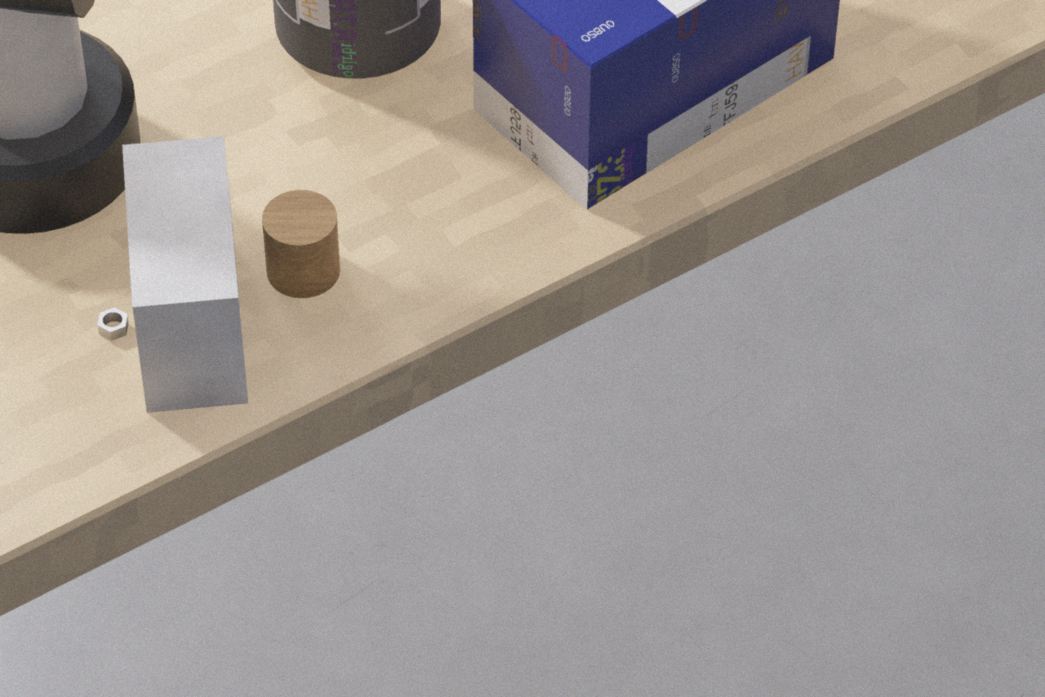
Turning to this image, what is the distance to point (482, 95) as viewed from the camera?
119.0 cm

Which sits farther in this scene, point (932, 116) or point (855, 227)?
point (855, 227)

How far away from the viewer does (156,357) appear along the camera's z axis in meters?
1.089

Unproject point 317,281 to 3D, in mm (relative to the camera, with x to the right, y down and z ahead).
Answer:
(-71, -23, 1139)

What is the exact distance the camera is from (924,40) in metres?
1.227

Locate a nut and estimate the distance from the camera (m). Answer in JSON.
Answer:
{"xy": [110, 317], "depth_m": 1.135}

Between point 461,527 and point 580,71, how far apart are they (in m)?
0.967

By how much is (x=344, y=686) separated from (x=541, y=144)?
868mm

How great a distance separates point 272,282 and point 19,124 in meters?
0.103

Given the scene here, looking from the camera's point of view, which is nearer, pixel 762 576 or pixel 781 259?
pixel 762 576

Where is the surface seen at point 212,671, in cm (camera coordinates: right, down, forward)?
(-18.8, 19.6, 199.4)

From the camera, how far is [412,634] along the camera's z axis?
2012 millimetres

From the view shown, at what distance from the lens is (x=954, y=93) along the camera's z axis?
1.212 m

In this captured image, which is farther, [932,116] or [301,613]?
[301,613]

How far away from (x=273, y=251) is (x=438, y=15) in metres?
0.135

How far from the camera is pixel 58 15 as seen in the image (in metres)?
1.114

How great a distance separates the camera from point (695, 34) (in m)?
1.146

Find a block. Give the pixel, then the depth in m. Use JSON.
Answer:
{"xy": [184, 274], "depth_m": 1.077}

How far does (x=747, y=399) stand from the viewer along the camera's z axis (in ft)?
6.996
